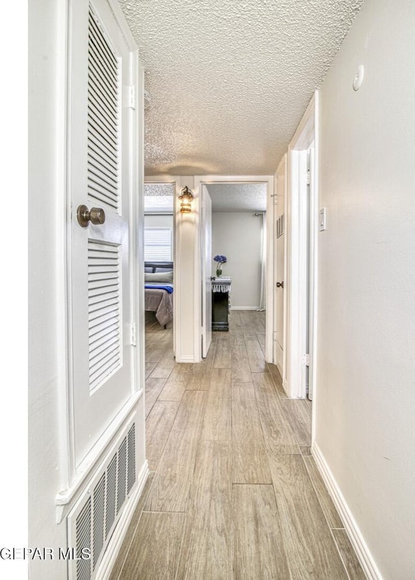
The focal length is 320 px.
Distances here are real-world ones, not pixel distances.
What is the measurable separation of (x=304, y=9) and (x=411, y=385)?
4.55 ft

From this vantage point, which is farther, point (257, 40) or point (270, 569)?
point (257, 40)

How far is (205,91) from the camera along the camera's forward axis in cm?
177

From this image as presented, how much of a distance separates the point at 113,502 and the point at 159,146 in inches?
96.7

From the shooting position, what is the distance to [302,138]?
7.30 feet

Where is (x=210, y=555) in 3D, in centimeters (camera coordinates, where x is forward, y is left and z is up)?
(114, -1, -96)

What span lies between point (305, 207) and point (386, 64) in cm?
156

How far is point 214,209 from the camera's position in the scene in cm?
700

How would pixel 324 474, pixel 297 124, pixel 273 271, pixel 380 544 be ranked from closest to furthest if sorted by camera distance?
pixel 380 544 → pixel 324 474 → pixel 297 124 → pixel 273 271

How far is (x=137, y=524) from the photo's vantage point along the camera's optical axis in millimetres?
1280

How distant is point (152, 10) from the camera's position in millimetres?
1216

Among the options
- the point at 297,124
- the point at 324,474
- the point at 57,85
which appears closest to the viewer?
the point at 57,85

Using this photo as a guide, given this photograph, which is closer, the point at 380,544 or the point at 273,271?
the point at 380,544

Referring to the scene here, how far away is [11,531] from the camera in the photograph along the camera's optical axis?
66 cm

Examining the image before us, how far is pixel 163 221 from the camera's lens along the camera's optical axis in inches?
305

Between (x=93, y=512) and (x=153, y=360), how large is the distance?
2.74 meters

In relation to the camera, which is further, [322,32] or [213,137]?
[213,137]

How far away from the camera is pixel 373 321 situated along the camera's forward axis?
1.07 m

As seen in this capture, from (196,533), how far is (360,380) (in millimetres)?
874

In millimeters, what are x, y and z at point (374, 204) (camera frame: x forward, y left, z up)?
(1074, -568, 291)

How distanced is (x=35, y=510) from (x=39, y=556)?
107mm

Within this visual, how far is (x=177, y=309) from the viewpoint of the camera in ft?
11.7

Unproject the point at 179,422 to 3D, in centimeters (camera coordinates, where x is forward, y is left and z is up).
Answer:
(217, 19, -91)
